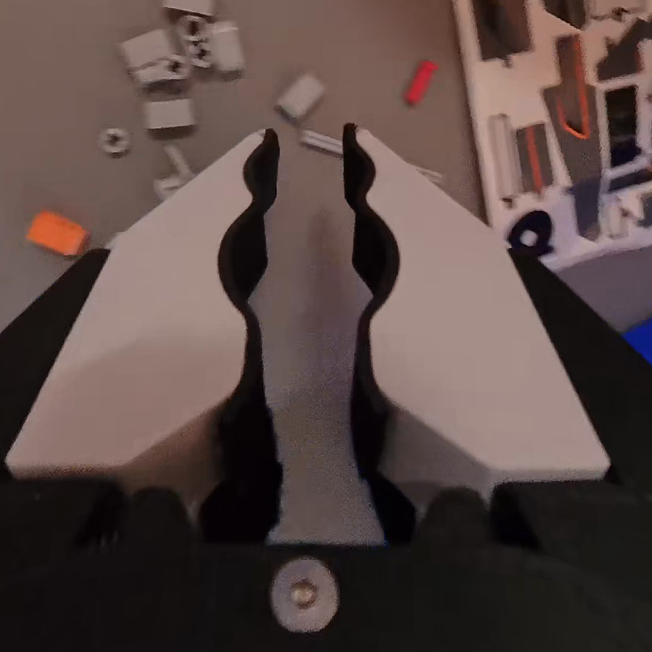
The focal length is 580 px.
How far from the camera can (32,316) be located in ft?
0.269

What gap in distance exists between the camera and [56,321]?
81 millimetres

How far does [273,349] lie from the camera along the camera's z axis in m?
0.224

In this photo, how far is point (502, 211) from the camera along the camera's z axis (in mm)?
222

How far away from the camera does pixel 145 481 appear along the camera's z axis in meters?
0.068

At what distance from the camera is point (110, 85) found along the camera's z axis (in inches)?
6.66

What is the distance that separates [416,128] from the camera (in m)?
0.202

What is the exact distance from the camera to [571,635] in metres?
0.055

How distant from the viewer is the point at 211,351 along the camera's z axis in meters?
0.079
